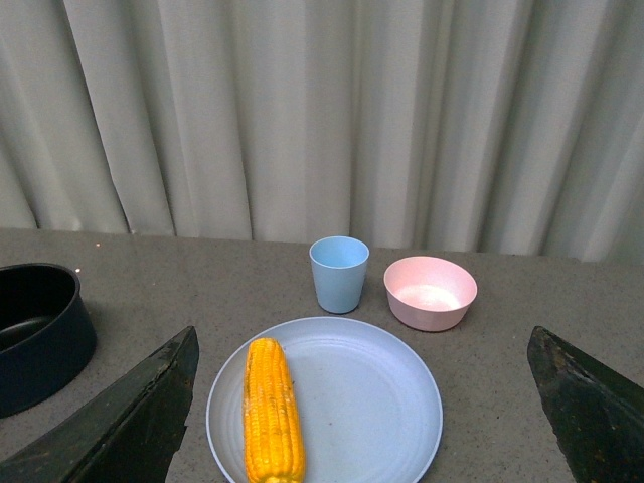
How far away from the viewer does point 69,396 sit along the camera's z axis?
0.430m

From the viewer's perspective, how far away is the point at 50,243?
2.319 feet

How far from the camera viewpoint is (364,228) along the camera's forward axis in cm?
70.3

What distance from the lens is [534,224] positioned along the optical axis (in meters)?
0.652

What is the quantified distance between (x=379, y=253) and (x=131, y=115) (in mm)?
448

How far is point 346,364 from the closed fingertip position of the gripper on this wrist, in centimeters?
37.3

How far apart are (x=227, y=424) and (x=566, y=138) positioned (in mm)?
588

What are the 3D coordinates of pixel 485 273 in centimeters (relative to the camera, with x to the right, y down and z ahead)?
(25.5, 4.2, 62.4)

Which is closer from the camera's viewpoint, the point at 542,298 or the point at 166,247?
the point at 542,298

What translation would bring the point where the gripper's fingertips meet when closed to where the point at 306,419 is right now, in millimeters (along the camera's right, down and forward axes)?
(-24, 148, 295)

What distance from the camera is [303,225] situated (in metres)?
0.687

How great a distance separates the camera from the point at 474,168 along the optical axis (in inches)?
24.31

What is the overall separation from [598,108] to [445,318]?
15.54 inches

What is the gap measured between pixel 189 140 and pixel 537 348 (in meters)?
0.604

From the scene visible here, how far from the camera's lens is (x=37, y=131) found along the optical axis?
645 millimetres

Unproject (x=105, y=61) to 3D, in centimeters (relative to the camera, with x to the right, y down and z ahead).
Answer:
(-30.5, -25.9, 55.7)

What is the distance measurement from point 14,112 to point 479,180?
75.5 centimetres

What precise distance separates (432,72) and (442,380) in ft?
1.360

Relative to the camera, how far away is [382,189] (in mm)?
651

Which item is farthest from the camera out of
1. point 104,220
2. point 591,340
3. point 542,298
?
point 104,220

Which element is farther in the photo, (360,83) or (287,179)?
(287,179)

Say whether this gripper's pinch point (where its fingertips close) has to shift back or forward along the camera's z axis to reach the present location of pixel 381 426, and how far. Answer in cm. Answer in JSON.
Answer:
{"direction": "forward", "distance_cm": 28.9}

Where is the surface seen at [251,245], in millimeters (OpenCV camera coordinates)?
(-124, -2, 698)

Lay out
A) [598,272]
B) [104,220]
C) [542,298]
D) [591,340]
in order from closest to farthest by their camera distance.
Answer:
[591,340]
[542,298]
[598,272]
[104,220]

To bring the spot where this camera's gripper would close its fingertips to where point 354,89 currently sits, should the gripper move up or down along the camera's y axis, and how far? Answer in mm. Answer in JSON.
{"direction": "up", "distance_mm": 253}

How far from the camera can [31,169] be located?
70.0 cm

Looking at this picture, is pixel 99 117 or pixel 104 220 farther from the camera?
pixel 104 220
